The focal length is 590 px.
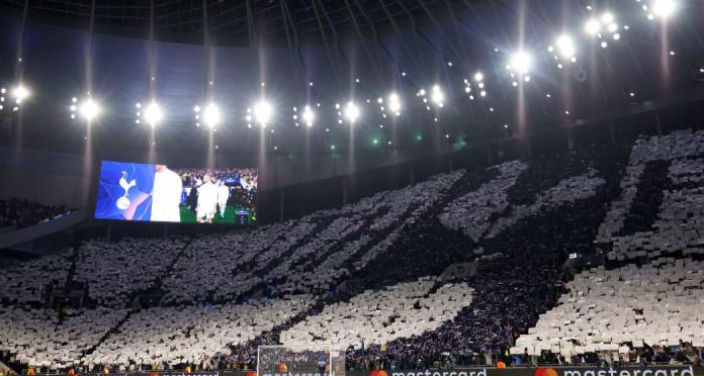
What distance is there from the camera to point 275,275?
44.6 m

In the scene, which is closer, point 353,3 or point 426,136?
point 353,3

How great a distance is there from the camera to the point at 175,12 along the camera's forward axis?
1853 inches

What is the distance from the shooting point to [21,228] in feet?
161

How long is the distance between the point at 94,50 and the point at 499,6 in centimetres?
3267

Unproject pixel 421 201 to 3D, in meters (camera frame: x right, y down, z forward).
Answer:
(5.63, 1.11, 48.17)

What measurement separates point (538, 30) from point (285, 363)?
85.0 feet

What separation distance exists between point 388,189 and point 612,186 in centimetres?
2146

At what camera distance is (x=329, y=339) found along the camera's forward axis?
32842mm

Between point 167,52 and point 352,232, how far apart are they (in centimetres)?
2165

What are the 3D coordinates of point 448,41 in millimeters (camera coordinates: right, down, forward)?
(6750, -10207, 41313)

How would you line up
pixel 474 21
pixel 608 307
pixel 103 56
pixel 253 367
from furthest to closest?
pixel 103 56
pixel 474 21
pixel 253 367
pixel 608 307

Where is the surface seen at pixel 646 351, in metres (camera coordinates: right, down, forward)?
(11.10, 6.15, 22.24)

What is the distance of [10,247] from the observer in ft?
161

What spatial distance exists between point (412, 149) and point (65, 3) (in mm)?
30069

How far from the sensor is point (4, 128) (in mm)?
50535

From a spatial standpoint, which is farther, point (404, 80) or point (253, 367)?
point (404, 80)

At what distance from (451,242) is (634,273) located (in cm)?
1332

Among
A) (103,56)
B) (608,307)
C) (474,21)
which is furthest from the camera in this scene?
(103,56)

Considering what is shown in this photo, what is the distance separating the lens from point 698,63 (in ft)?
122

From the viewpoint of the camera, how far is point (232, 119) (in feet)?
179

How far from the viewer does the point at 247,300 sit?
42541mm

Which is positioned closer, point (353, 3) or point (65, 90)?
point (353, 3)
